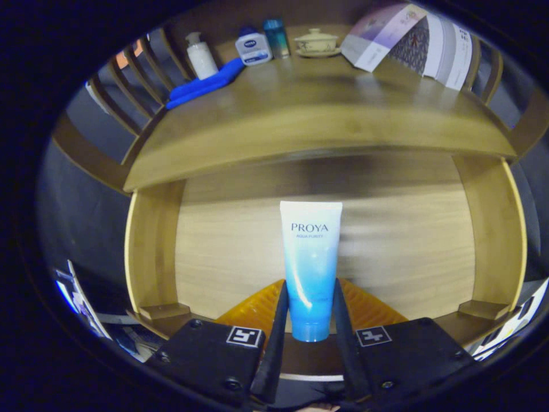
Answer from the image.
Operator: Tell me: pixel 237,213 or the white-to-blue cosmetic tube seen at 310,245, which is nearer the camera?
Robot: The white-to-blue cosmetic tube seen at 310,245.
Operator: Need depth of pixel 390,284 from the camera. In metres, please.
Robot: 0.160 metres.
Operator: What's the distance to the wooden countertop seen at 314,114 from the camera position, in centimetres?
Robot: 15.1 centimetres.
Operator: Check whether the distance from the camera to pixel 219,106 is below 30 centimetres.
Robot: Yes.
